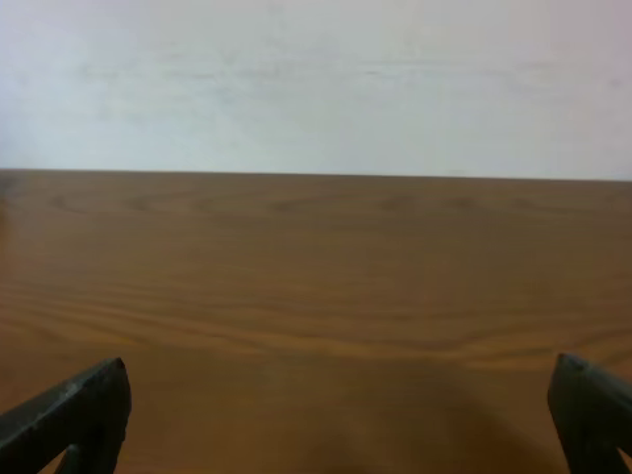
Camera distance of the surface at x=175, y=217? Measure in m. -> Somewhere near 0.523 meters.
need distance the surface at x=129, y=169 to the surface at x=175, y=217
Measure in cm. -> About 19.0 centimeters.
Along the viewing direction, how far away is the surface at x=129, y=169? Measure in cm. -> I'd say 65.4 centimeters.
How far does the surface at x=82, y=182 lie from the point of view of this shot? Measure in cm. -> I'd say 62.5 centimeters.
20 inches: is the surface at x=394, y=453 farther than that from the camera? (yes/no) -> no
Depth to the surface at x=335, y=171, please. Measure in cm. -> The surface at x=335, y=171 sits about 60.4 centimeters away.
